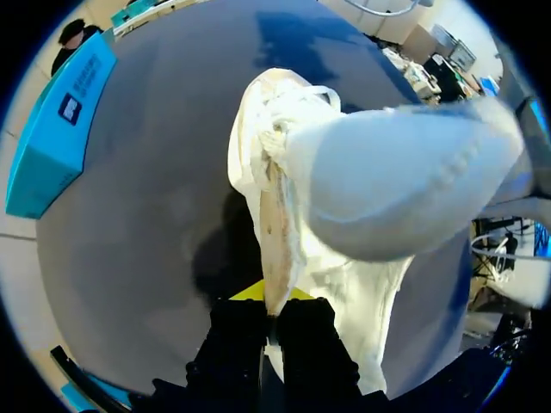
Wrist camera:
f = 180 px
For point column 243, row 262 versus point column 337, row 93, the deeper object is point column 337, row 93.
When point column 122, row 218 and point column 185, row 85 are compared by distance to the camera, the closer is point column 122, row 218.
The distance of point column 337, row 93 from point column 185, row 85 is about 221 mm.
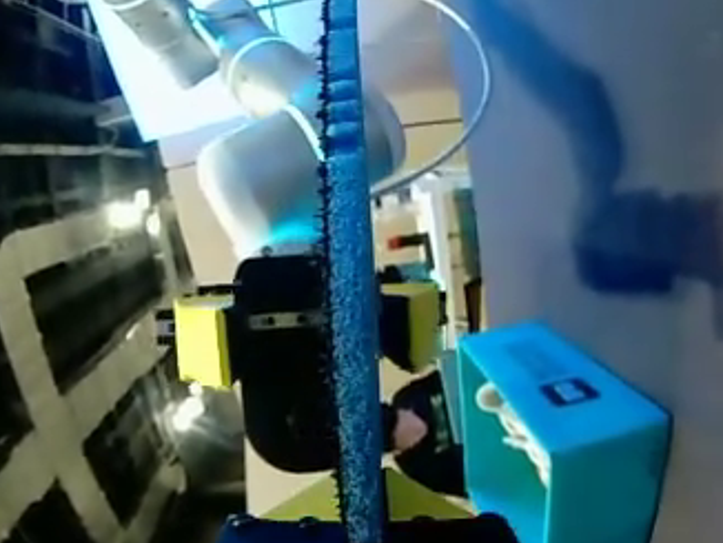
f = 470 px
For the insole seen at column 349, row 304 versus point column 493, row 60, the deeper object is point column 493, row 60.
When point column 398, row 448 and point column 60, row 142 are compared by distance to the camera, the closer is point column 398, row 448.
The distance of point column 493, row 60 from the insole seen at column 349, row 304 is about 765 mm.
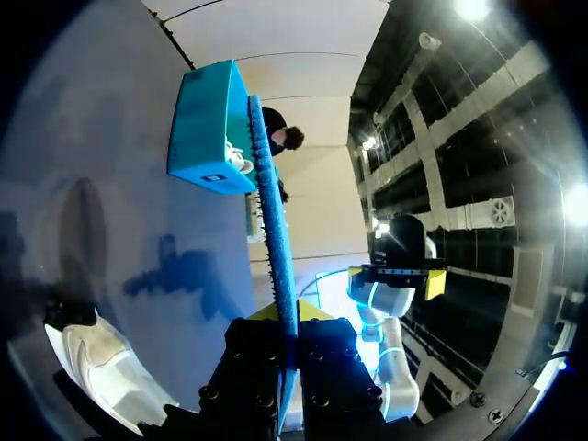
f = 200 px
For point column 297, row 96 versus point column 146, row 311, the deeper object is point column 297, row 96.
When point column 453, row 210 and point column 382, row 205 are compared by distance to the camera, the closer is point column 453, row 210.
The distance of point column 344, row 220 from point column 453, row 210 is about 2759 mm.
